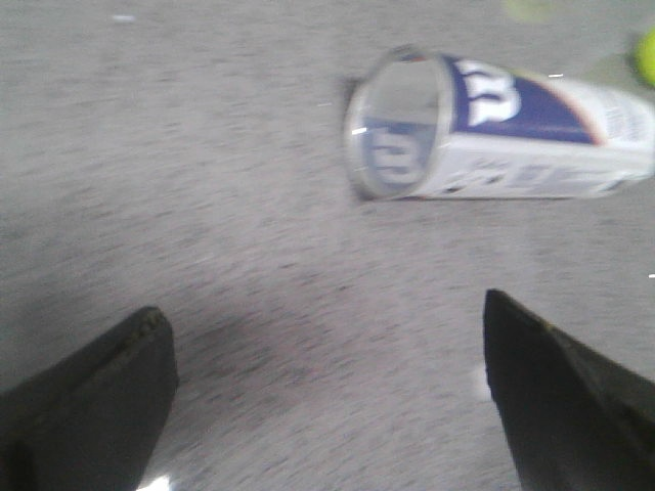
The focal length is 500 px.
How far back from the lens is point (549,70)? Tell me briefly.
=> From where the picture was taken, point (549,70) is about 0.404 m away.
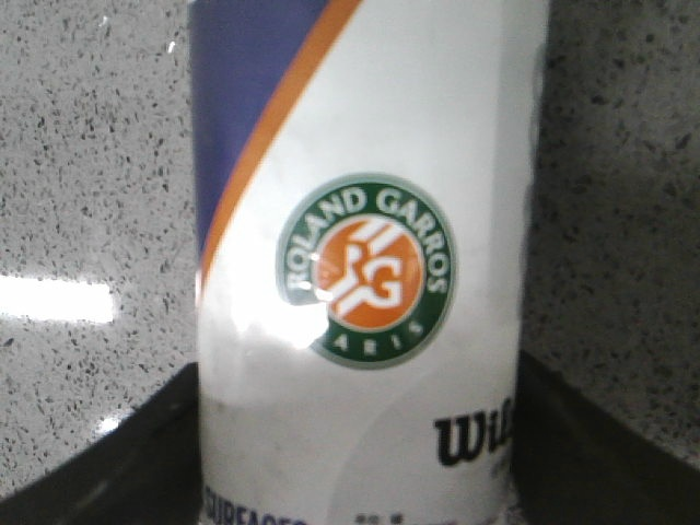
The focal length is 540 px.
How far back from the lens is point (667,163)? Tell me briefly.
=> From where the picture was taken, point (667,163) is about 0.134 m away.
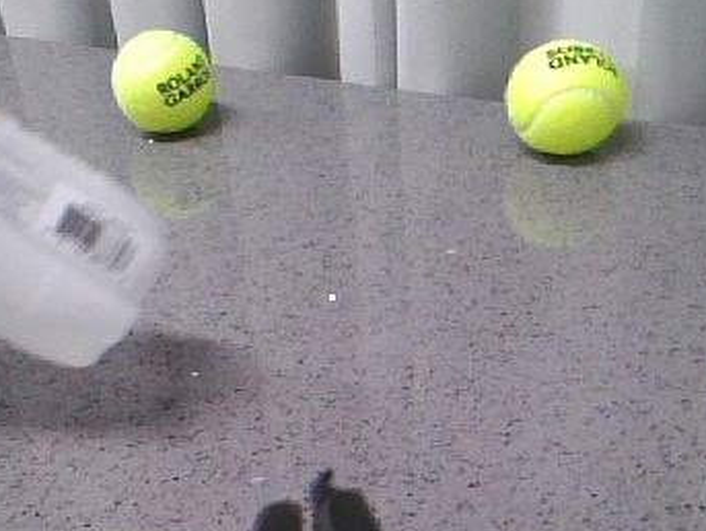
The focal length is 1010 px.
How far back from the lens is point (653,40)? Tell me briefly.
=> From where the picture was taken, point (653,40) is about 0.650 m away.
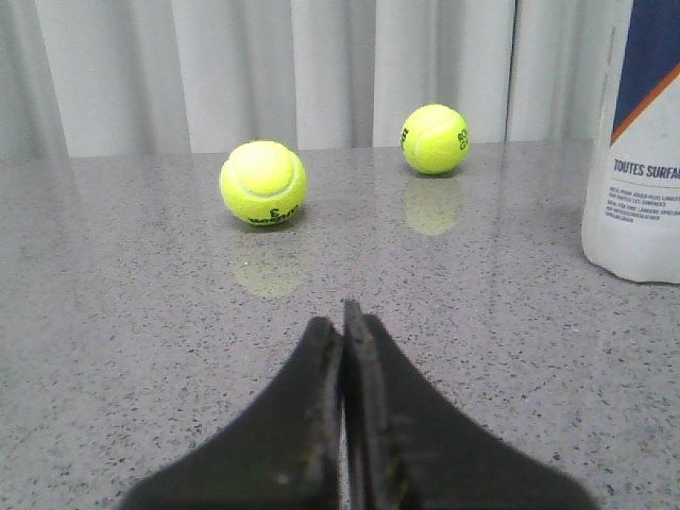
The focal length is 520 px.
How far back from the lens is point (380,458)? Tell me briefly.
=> From where the picture was taken, point (380,458) is about 0.074 m away.
